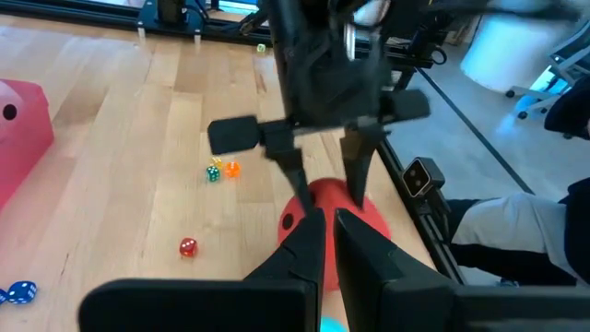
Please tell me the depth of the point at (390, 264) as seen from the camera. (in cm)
6.6 cm

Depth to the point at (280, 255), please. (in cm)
6.9 cm

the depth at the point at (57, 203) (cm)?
30.4 cm

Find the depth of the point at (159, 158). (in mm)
378 mm

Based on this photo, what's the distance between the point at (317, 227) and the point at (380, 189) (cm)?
38.6 cm

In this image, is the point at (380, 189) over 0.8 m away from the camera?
No

